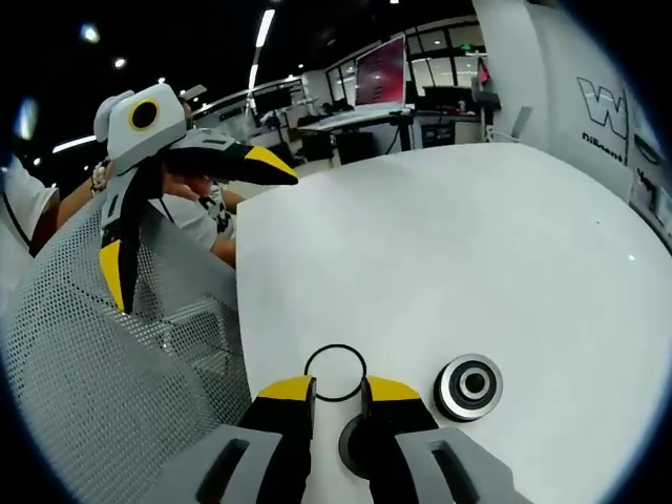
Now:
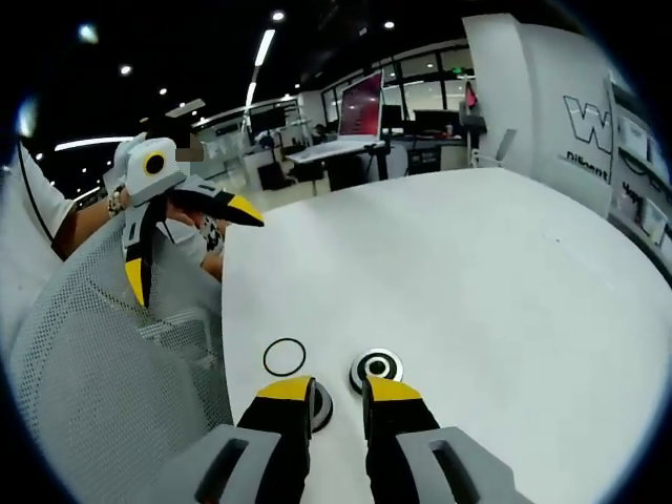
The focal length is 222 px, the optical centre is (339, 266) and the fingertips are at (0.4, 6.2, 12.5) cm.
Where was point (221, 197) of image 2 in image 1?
[234, 151]
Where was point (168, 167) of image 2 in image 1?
[162, 118]
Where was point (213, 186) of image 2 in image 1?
[223, 139]
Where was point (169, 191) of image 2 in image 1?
[164, 152]
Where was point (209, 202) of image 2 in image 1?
[218, 158]
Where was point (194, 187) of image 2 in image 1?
[197, 143]
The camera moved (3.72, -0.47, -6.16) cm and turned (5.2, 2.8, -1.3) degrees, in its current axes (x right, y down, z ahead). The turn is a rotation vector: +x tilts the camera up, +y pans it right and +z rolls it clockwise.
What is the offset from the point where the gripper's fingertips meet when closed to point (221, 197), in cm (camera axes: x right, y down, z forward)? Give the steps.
Same point in image 1: (234, 151)
Lens distortion: too large to triangulate
Depth: about 21.4 cm
Right of the camera: about -13.1 cm
Down from the camera: about -7.7 cm
From the fingertips = (right, down, depth) - fingertips = (-13.1, -7.7, 21.4) - (0.4, 6.2, 12.5) = (-13.5, -13.9, 8.9) cm
If I closed now, would that point be between the fingertips? no
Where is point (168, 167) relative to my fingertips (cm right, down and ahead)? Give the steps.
Same point in image 1: (162, 118)
Lens distortion: too large to triangulate
Depth: about 17.4 cm
Right of the camera: about -18.9 cm
Down from the camera: about -11.1 cm
From the fingertips = (right, down, depth) - fingertips = (-18.9, -11.1, 17.4) - (0.4, 6.2, 12.5) = (-19.3, -17.3, 4.9) cm
If I closed now, would that point be between the fingertips? no
